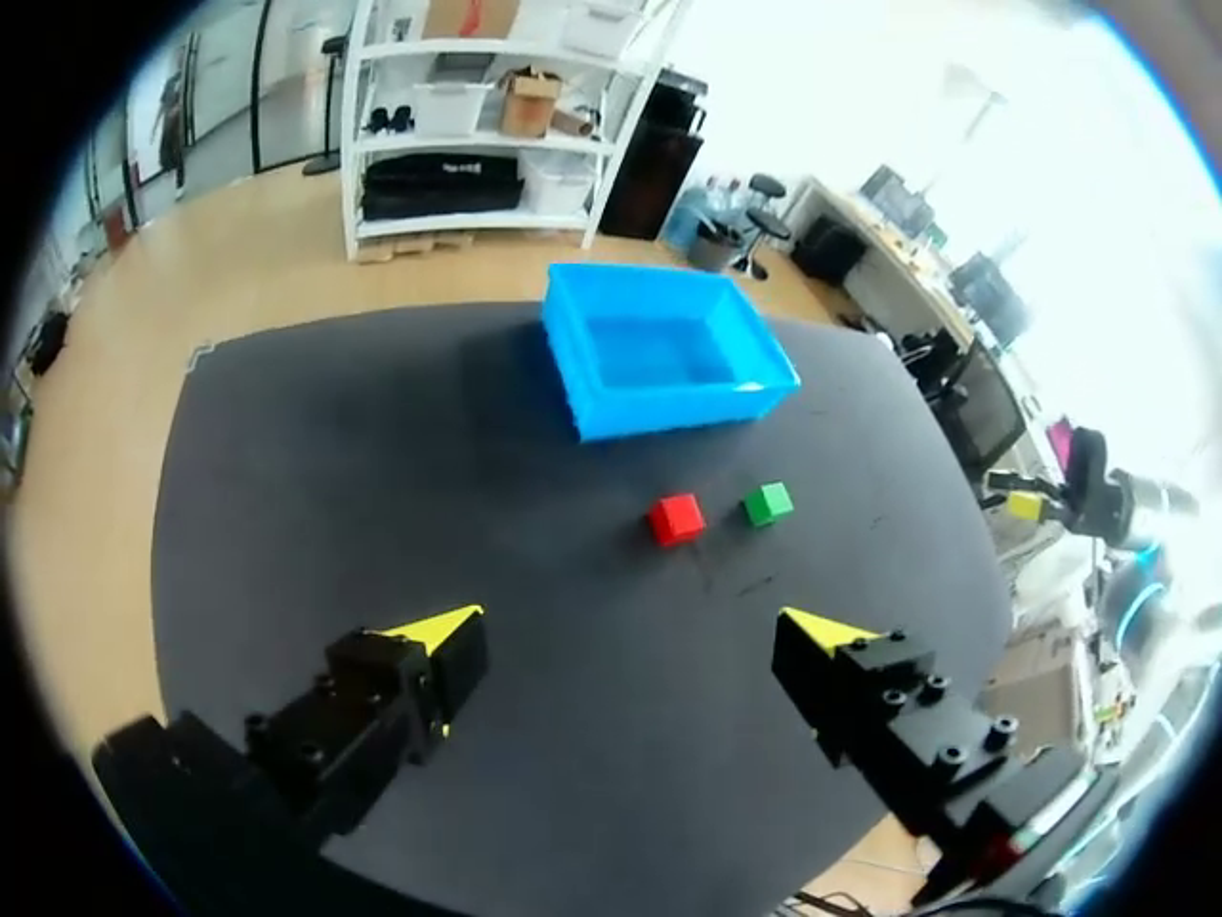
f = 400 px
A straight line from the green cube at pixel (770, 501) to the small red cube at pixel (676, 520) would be 0.100 meters long.
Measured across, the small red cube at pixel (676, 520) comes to 0.038 meters.
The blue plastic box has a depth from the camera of 0.430 meters.
